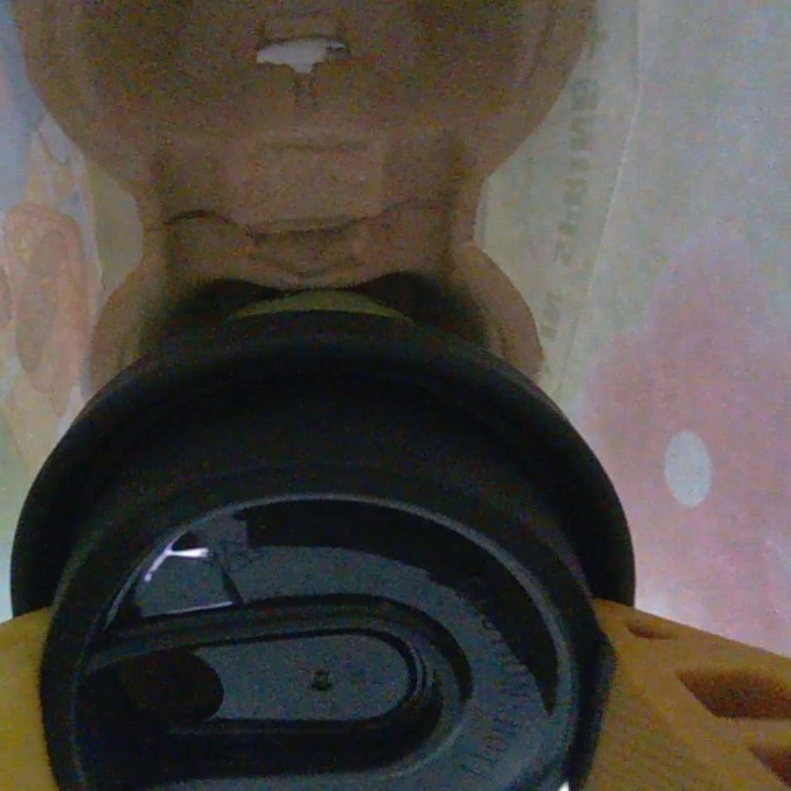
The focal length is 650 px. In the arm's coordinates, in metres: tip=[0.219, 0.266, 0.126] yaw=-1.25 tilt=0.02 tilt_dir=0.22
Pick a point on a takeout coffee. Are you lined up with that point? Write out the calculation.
Takeout coffee: pixel (325, 561)
Where the gripper would land: (327, 641)
Offset right in the image ≈ 0.000 m
Offset up in the image ≈ 0.025 m
Image right, in the arm's axes = (cos(yaw), sin(yaw)) = (cos(-1.25), sin(-1.25)) = (0.315, -0.949)
Image up, in the arm's axes = (-sin(yaw), cos(yaw)) = (0.949, 0.315)
Move = offset right × image right + offset up × image up = 0.000 × (0.315, -0.949) + 0.025 × (0.949, 0.315) = (0.024, 0.008) m
Target = tip + move = (0.219, 0.266) + (0.024, 0.008) = (0.243, 0.274) m
Distance to move = √(0.024² + 0.008²) = 0.025 m
Lined up (within 0.02 m)? 0.025 ≥ 0.02, so no
